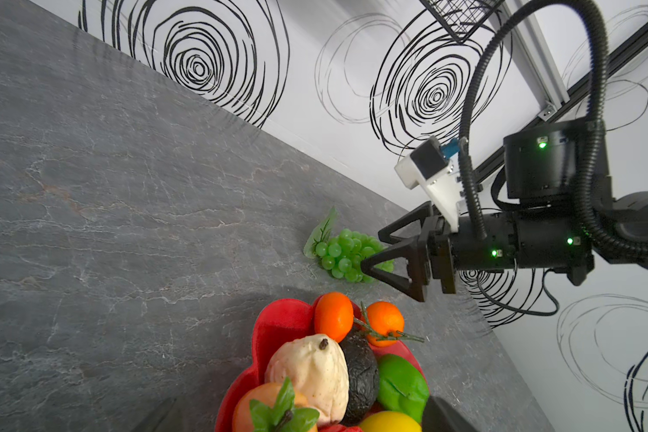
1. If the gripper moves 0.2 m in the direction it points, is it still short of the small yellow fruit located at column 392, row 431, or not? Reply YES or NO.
NO
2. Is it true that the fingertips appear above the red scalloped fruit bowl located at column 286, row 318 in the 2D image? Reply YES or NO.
NO
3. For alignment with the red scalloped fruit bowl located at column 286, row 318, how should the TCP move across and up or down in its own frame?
0.6 in to the left, 3.2 in down
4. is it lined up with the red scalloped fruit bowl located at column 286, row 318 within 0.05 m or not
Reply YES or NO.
NO
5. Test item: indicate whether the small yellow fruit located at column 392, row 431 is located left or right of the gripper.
right
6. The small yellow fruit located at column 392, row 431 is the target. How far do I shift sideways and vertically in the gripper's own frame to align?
2.8 in to the right, 5.6 in down
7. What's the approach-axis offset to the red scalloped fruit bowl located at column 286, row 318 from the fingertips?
5.5 in
